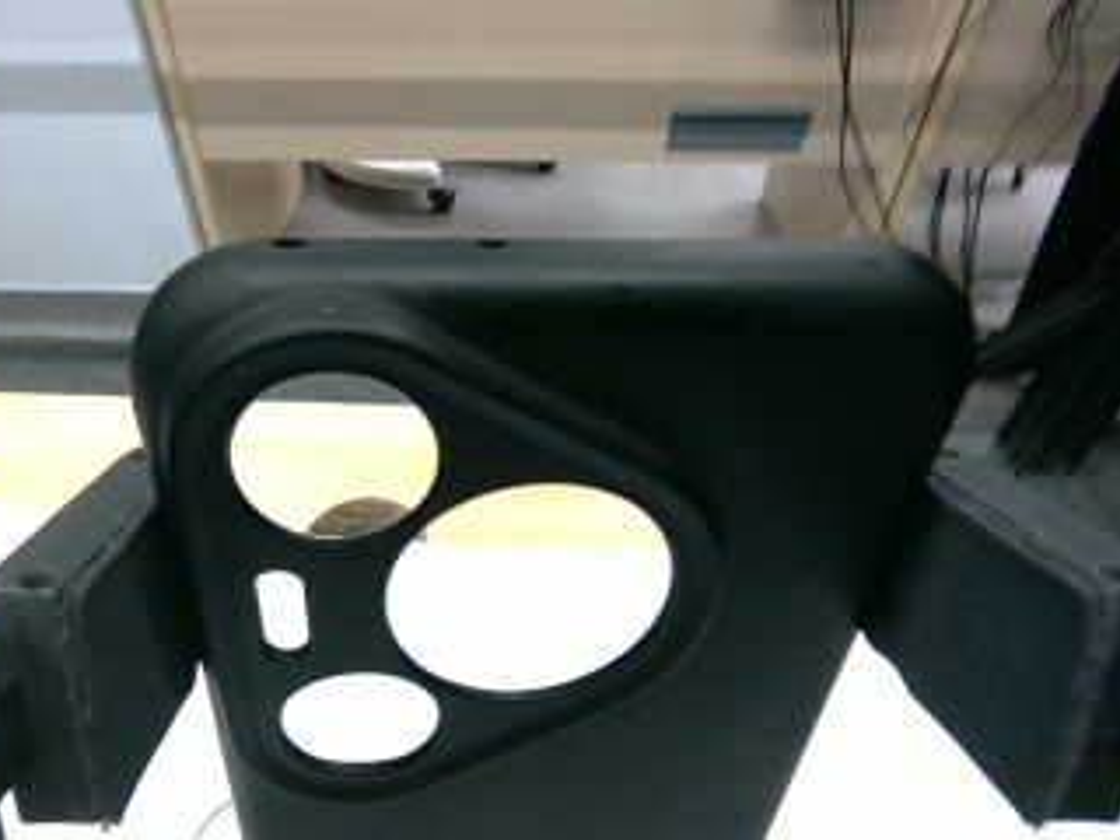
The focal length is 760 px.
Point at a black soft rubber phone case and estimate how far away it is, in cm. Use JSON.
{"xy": [722, 379], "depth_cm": 7.2}
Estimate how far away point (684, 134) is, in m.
1.208
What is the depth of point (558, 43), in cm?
113.3
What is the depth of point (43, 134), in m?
1.256
